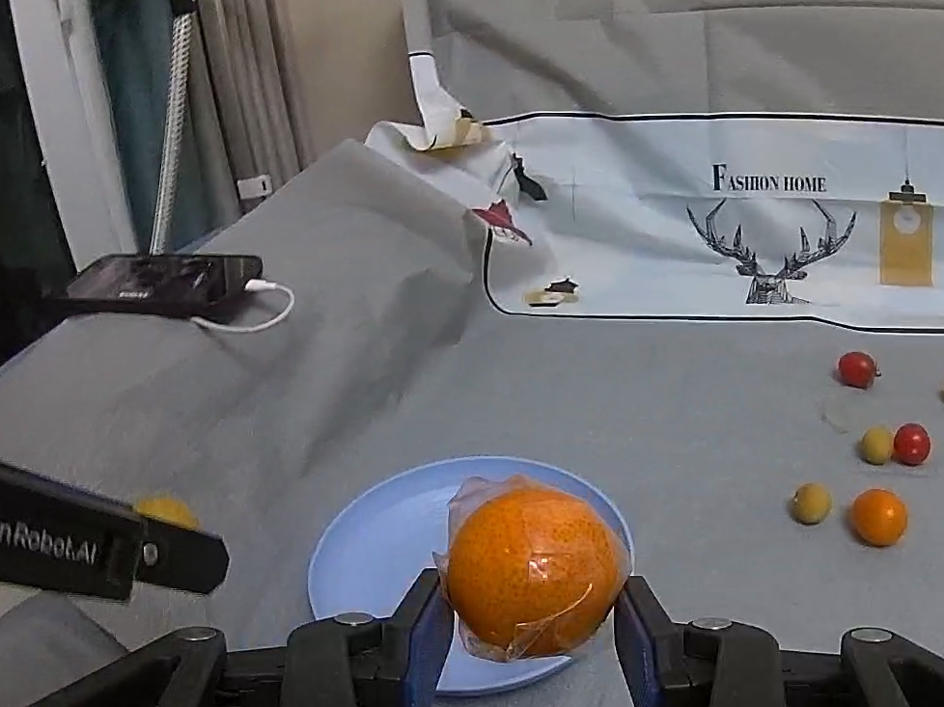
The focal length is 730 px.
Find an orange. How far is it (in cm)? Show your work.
Position in the image: (533, 576)
Opposite edges: (470, 629), (597, 515)
Apparent size = √((597 − 470)² + (629 − 515)²) = 171 px
Physical size ≈ 3.2 cm
Depth = focal length × physical size ÷ apparent size = 730 × 3.2 ÷ 171 = 13.7 cm
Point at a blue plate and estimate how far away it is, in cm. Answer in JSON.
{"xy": [367, 558], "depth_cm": 45.2}
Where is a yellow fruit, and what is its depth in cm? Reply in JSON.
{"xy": [812, 503], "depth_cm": 45.5}
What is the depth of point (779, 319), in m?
0.686
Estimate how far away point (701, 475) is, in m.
0.518
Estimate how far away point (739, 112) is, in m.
0.702
